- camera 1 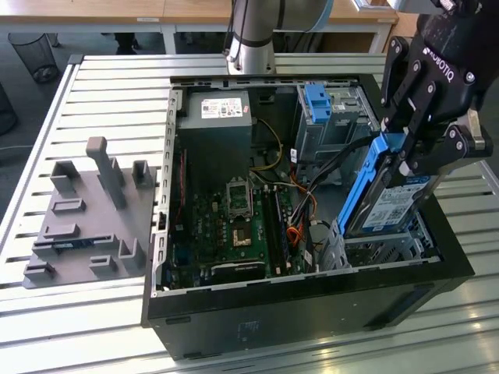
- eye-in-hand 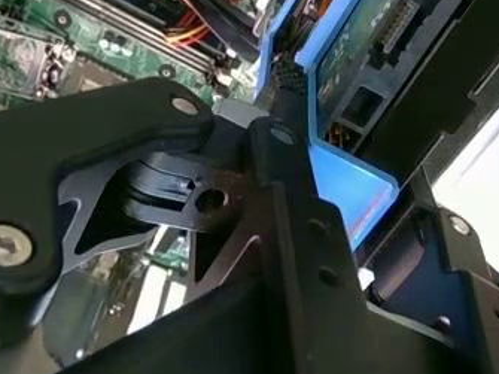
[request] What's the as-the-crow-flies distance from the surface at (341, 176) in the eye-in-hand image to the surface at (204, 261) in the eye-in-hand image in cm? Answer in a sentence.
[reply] In the real scene, the surface at (341, 176) in the eye-in-hand image and the surface at (204, 261) in the eye-in-hand image are separated by 3.4 centimeters, point to point.
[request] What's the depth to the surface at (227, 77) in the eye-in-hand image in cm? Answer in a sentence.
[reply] Along the camera's viewing axis, the surface at (227, 77) in the eye-in-hand image is 38.8 centimeters out.
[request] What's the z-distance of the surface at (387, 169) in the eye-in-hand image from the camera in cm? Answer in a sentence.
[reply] The surface at (387, 169) in the eye-in-hand image has a depth from the camera of 13.3 centimeters.
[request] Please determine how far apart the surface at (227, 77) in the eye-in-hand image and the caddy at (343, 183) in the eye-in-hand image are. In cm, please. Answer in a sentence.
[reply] Measured in 3D, the distance from the surface at (227, 77) in the eye-in-hand image to the caddy at (343, 183) in the eye-in-hand image is 27.6 centimeters.
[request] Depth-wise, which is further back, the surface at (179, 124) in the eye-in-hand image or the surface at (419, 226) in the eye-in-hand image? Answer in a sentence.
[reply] As for the surface at (179, 124) in the eye-in-hand image and the surface at (419, 226) in the eye-in-hand image, the farther away is the surface at (419, 226) in the eye-in-hand image.
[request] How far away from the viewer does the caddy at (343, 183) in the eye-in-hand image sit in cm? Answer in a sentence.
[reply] The caddy at (343, 183) in the eye-in-hand image lies at roughly 12.4 centimeters from the camera.
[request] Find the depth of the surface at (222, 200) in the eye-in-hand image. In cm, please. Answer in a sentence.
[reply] From where the picture was taken, the surface at (222, 200) in the eye-in-hand image is about 11.2 centimeters away.
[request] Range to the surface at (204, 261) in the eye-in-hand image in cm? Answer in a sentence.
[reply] The estimated depth of the surface at (204, 261) in the eye-in-hand image from the camera is 10.9 centimeters.
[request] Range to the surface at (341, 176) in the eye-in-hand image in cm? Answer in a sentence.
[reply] Judging by eye, the surface at (341, 176) in the eye-in-hand image is 12.3 centimeters from the camera.
